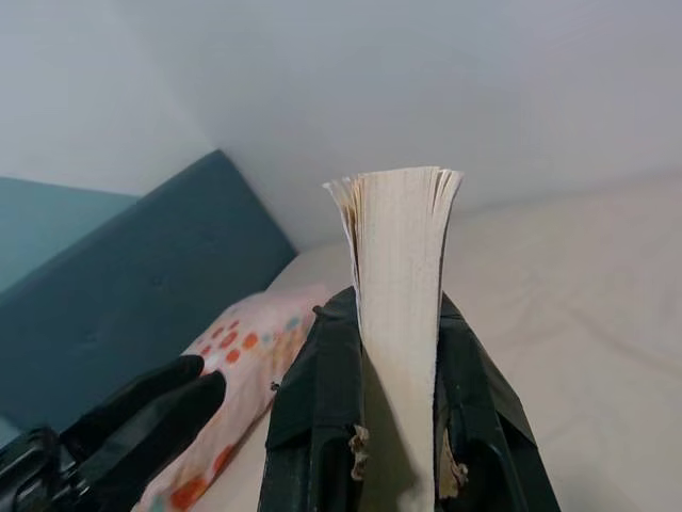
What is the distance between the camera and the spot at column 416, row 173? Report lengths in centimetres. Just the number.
9.1
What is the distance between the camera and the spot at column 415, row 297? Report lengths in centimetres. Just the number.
8.3
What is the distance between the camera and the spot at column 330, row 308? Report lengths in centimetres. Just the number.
9.2
